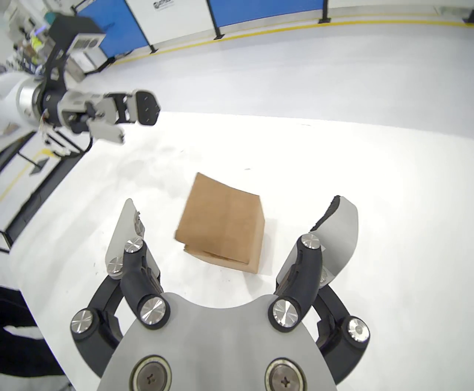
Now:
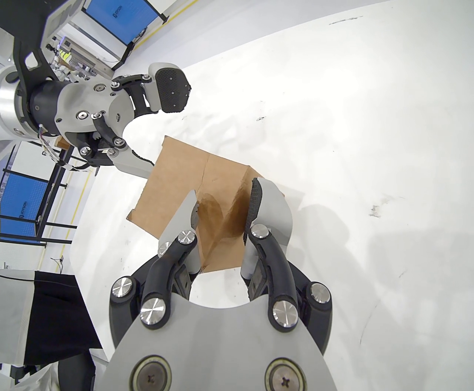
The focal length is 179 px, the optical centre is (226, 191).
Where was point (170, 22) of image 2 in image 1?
[157, 55]
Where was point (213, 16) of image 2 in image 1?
[200, 66]
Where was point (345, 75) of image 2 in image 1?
[301, 157]
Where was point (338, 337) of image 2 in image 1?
hidden
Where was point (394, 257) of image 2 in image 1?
hidden
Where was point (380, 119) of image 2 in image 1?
[317, 186]
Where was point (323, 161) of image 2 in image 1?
[285, 204]
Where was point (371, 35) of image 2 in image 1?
[318, 139]
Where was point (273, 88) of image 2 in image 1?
[257, 152]
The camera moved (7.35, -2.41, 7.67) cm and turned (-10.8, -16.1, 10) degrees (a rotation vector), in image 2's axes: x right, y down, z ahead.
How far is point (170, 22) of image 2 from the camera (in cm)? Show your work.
Same point in image 1: (157, 55)
Lens distortion: too large to triangulate
Depth by eye: about 247.1 cm
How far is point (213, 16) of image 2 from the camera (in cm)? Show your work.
Same point in image 1: (200, 66)
Lens distortion: too large to triangulate
Depth by eye: about 173.4 cm
